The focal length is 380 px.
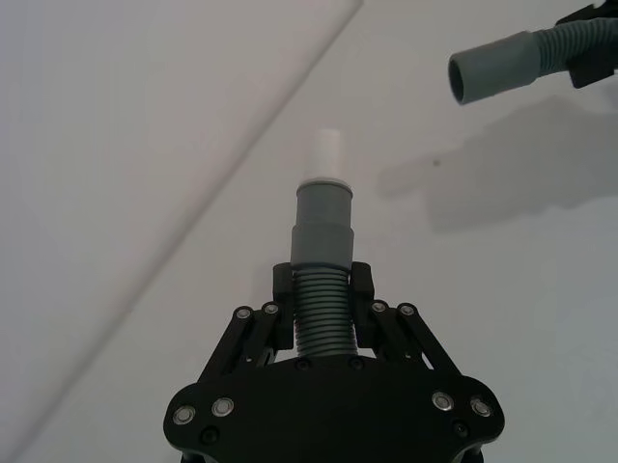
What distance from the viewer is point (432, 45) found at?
0.36 m

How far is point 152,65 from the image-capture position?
0.885 ft

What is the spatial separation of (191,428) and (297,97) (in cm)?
31.9

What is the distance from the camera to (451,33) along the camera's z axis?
36.0cm

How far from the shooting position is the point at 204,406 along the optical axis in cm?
9.4

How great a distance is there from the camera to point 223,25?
0.30 metres

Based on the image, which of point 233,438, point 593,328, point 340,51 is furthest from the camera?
point 340,51

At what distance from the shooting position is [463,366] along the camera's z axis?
20.5cm

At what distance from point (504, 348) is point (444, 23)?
12.49 inches

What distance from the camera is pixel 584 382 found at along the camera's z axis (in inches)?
7.40

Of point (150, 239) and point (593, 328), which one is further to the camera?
point (150, 239)

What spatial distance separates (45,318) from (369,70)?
12.96 inches

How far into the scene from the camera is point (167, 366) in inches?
9.32

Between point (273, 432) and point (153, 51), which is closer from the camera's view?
point (273, 432)

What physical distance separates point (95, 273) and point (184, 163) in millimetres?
103

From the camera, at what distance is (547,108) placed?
11.26 inches

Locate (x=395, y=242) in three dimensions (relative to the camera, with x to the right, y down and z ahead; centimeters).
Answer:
(5.9, 0.6, 25.7)

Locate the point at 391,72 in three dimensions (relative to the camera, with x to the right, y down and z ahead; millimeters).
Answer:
(77, -148, 349)

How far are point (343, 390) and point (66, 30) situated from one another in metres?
0.26

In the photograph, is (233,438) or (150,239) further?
(150,239)

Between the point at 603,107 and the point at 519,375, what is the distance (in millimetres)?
211

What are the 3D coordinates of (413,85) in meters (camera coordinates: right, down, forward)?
(0.093, -0.130, 0.333)

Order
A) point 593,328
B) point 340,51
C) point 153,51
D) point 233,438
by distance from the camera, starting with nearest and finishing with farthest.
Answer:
point 233,438 < point 593,328 < point 153,51 < point 340,51
